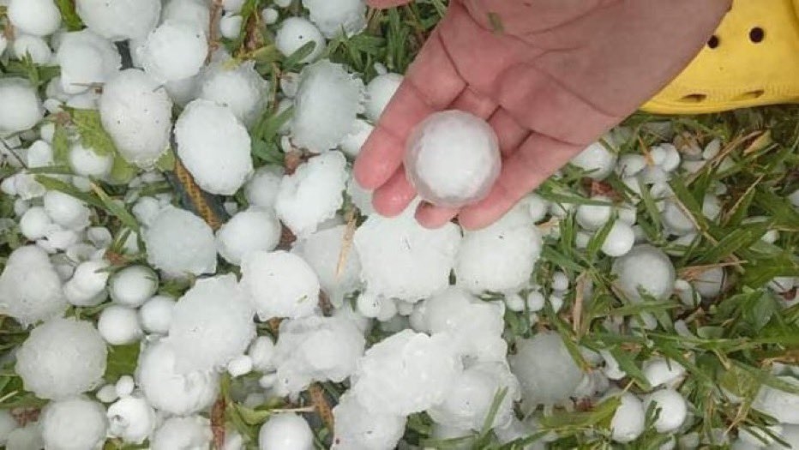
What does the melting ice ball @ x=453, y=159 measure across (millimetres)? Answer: Something like 41 mm.
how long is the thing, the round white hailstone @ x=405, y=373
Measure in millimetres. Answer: Around 51 mm long.
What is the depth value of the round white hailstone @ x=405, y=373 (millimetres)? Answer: 749 mm from the camera.
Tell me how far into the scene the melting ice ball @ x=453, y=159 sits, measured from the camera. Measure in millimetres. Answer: I'd say 719 mm.
